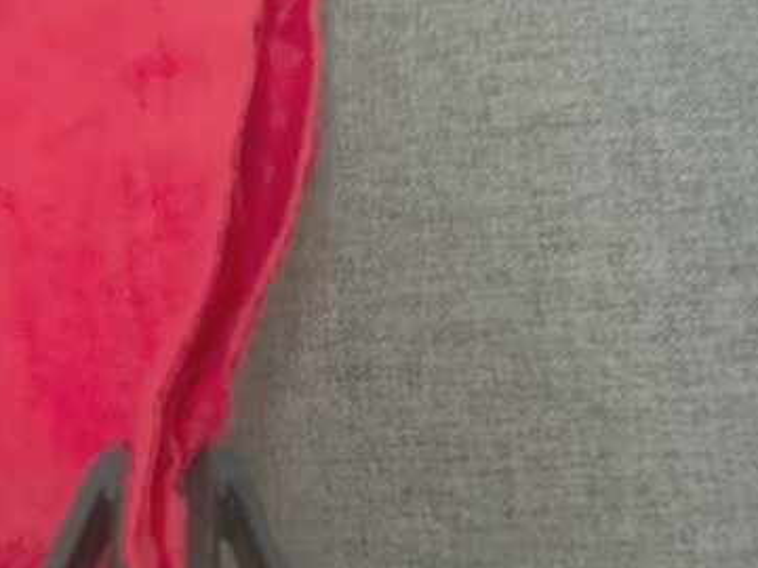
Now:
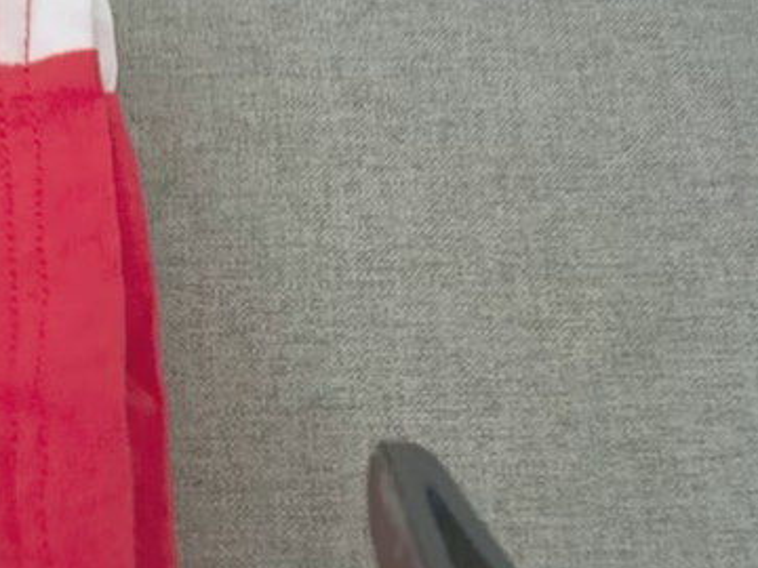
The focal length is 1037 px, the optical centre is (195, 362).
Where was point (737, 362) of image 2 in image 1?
out of view
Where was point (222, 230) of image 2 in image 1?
out of view
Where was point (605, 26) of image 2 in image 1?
out of view
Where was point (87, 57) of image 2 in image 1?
out of view
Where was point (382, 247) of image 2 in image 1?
out of view
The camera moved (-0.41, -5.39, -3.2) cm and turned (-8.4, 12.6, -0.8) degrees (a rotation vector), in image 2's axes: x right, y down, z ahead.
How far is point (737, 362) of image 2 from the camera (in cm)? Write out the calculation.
Match in image 1: out of view, so can't triangulate
Depth ≈ 16.5 cm
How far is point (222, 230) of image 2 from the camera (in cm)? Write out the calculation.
Match in image 1: out of view, so can't triangulate
Depth ≈ 16.8 cm
